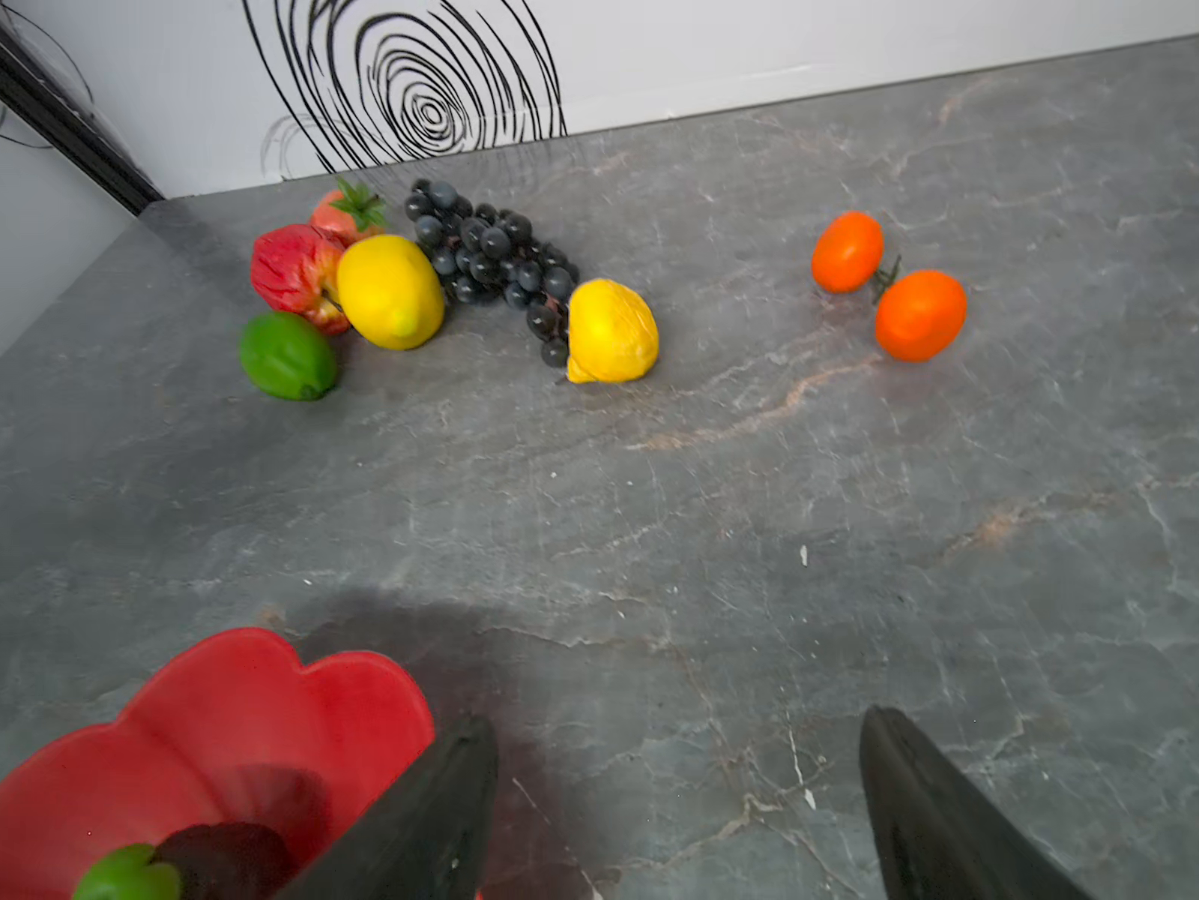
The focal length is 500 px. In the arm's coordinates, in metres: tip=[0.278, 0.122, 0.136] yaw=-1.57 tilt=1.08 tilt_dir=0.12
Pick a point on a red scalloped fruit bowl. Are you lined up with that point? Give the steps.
Red scalloped fruit bowl: at (249, 736)
Going straight down, the gripper lands at: (741, 776)
Gap right in the image ≈ -0.212 m
Gap up in the image ≈ 0.017 m
Image right, in the arm's axes = (cos(yaw), sin(yaw)) = (cos(-1.57), sin(-1.57)) = (0.001, -1.000)
Image up, in the arm's axes = (-sin(yaw), cos(yaw)) = (1.000, 0.001)
Move = gap right × image right + gap up × image up = -0.212 × (0.001, -1.000) + 0.017 × (1.000, 0.001) = (0.017, 0.212) m
New position = tip + move = (0.278, 0.122) + (0.017, 0.212) = (0.295, 0.334) m
Length of the move = √(0.017² + 0.212²) = 0.213 m
Lined up (within 0.02 m)? 0.213 ≥ 0.02, so no
